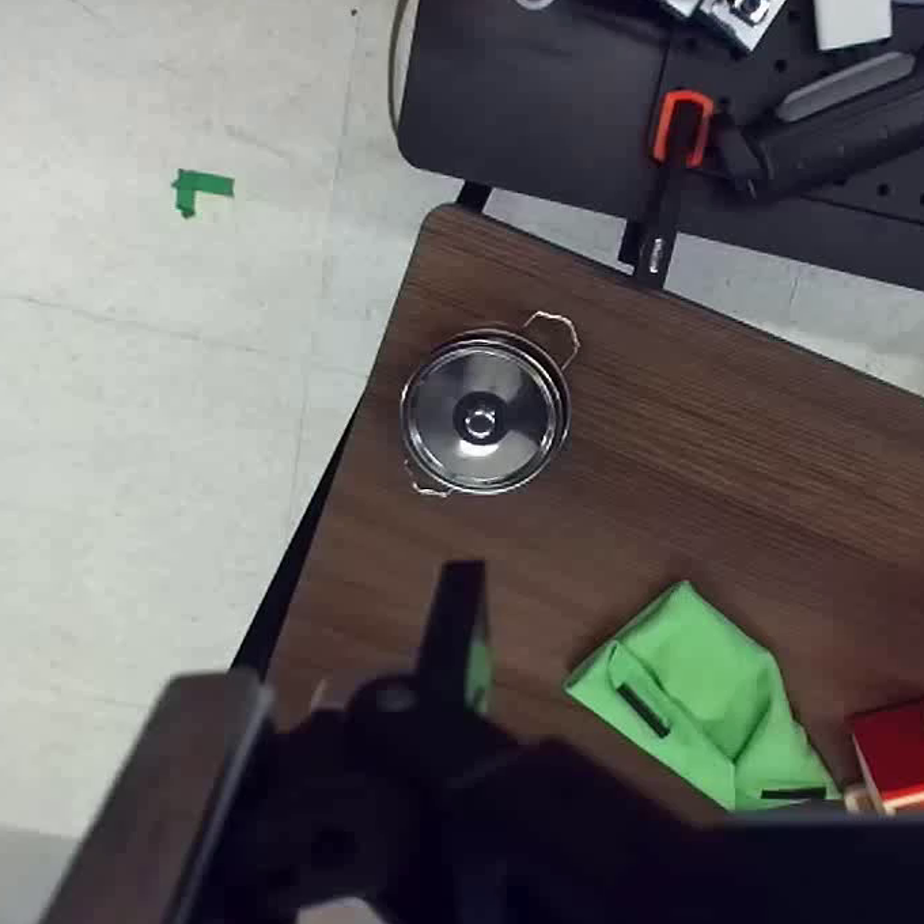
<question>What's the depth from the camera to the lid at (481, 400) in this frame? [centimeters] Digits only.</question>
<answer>57.7</answer>
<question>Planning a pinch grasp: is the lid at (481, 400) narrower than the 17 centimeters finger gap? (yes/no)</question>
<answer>yes</answer>
